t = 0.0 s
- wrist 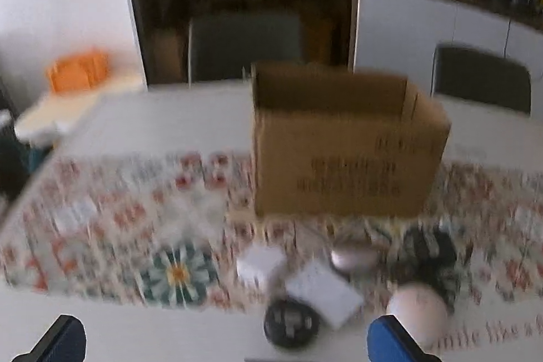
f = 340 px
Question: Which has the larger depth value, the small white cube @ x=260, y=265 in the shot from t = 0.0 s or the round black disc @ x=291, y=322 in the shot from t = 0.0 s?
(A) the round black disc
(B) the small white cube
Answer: (B) the small white cube

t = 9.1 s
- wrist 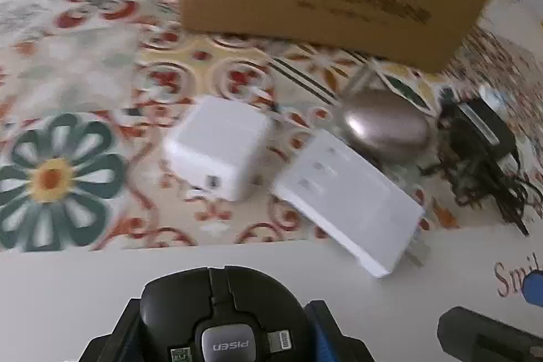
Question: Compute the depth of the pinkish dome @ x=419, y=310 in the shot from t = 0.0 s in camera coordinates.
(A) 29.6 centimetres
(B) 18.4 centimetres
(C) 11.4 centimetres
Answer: (A) 29.6 centimetres

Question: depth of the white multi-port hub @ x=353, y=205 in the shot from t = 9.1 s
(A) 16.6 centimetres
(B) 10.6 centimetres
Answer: (A) 16.6 centimetres

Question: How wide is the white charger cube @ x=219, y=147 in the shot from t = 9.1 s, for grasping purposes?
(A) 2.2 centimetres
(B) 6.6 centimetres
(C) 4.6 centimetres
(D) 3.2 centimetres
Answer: (C) 4.6 centimetres

